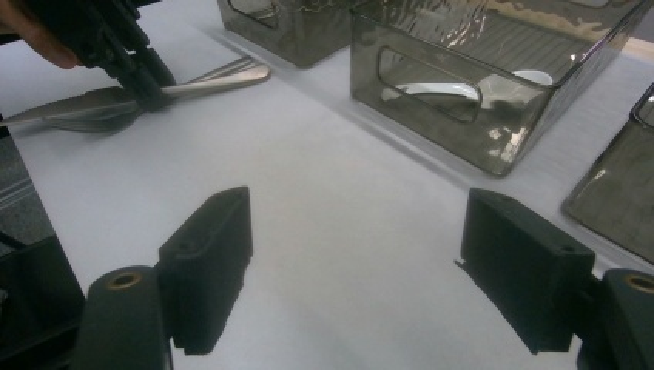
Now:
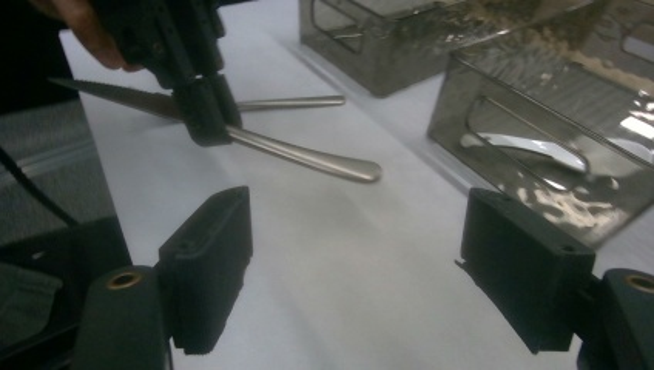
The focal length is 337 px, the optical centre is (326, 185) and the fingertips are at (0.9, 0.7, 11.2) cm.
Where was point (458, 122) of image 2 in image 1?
[374, 77]
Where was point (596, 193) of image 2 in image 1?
[506, 123]
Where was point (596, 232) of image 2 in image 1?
[507, 157]
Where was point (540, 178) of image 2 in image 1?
[458, 118]
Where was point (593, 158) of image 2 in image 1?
[498, 92]
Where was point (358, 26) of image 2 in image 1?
[273, 3]
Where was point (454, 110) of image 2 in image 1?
[369, 67]
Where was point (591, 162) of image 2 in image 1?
[496, 96]
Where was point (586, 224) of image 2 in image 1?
[499, 151]
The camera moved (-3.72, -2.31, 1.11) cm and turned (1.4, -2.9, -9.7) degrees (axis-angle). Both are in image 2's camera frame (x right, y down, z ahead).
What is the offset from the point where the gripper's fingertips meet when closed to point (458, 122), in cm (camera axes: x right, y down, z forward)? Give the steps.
In image 1: (374, 77)
Lens distortion: small
With the camera's turn undone = (374, 77) rotated by (-1.4, 2.9, 9.7) degrees = (408, 96)
Shift in x = 408 - 458 = -50 px
Pixels from centre = 408 - 326 = 82 px
Depth = (focal length * move right - pixels from centre * move ahead) / shift = (337 * (-3.72) - 82 * 1.11) / (-50) = (-1253.64 - 91.02) / (-50) = -1344.66 / (-50) = 26.9 cm
Right of the camera = (x - centre x) * depth / focal length = (458 - 326) * 26.9 / 337 = 10.5 cm
Down from the camera = (y - centre y) * depth / focal length = (122 - 185) * 26.9 / 337 = -5.0 cm
Offset = (right, down, depth) - fingertips = (10.5, -5.0, 26.9) - (0.9, 0.7, 11.2) = (9.6, -5.7, 15.7) cm
If I closed now, would that point be between the fingertips? no
